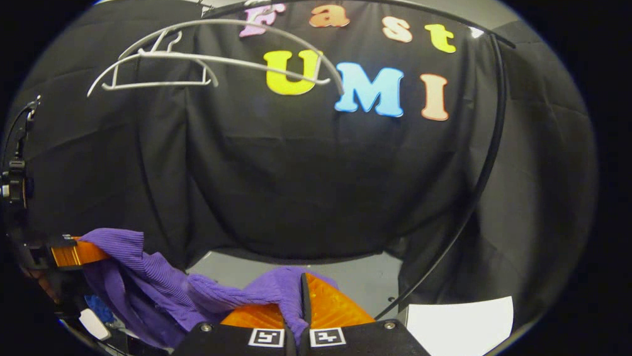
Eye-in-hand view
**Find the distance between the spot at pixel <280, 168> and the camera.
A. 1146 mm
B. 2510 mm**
A.

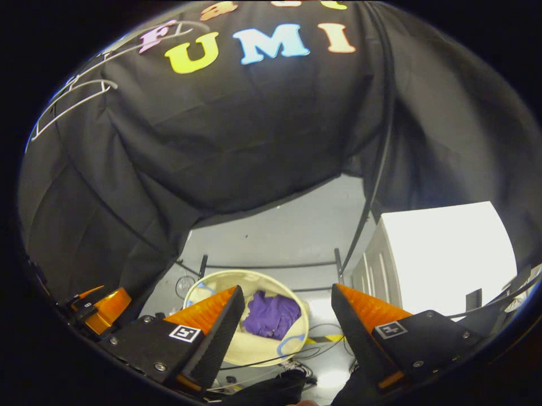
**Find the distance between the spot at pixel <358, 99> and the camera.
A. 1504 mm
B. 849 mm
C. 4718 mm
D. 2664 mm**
B.

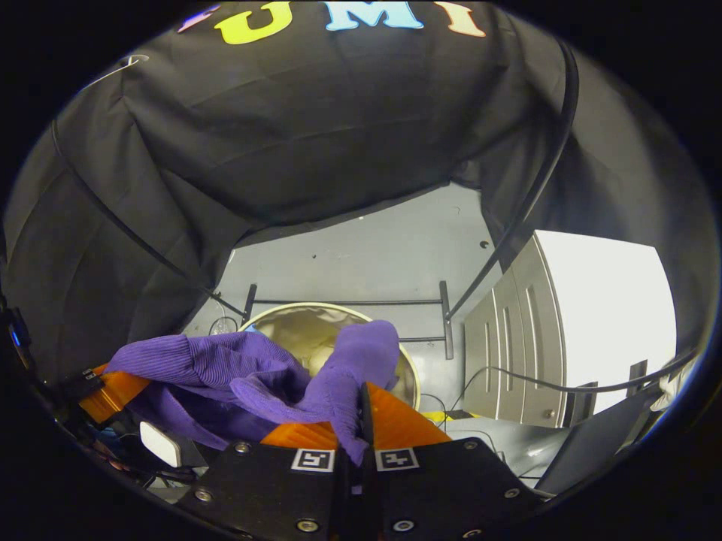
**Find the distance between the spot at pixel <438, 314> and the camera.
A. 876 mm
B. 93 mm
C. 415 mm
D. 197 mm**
A.

